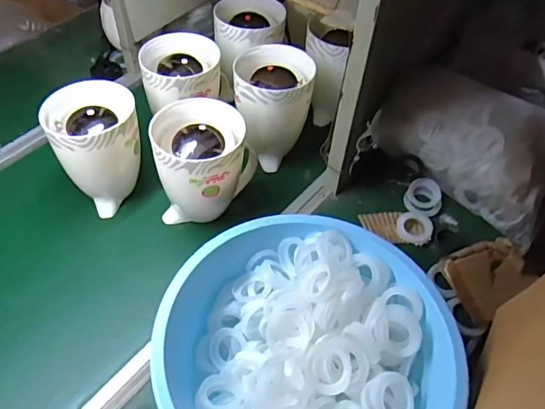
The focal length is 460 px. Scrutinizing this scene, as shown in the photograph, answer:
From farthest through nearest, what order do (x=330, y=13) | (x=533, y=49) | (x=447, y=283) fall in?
(x=533, y=49) → (x=447, y=283) → (x=330, y=13)

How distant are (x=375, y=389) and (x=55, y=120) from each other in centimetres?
64.1

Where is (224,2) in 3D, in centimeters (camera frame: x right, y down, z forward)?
(-10.3, -43.4, 98.3)

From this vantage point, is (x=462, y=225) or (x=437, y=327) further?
(x=462, y=225)

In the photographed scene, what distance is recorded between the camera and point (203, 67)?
34.94 inches

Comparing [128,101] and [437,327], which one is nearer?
[437,327]

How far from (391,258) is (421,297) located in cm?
6.5

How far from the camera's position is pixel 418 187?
0.918 meters

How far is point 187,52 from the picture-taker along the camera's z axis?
878 millimetres

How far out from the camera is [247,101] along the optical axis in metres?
0.823

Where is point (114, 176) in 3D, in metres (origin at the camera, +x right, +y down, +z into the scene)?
(-0.283, -0.051, 0.809)

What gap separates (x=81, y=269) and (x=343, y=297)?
47.3cm

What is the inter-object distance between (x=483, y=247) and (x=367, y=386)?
1.200 ft

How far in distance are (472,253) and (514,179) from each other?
0.525 ft

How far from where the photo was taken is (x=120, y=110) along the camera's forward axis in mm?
782

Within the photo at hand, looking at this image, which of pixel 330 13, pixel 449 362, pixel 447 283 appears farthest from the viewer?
pixel 447 283

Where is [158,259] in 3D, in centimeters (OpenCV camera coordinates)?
(-21.4, 10.3, 85.2)

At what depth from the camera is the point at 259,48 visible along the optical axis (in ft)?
2.905

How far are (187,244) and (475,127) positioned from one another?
1.854 feet

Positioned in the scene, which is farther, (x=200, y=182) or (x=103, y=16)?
(x=103, y=16)

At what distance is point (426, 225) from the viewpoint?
85.0cm

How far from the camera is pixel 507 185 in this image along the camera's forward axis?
82.1 cm

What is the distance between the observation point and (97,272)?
0.812 metres
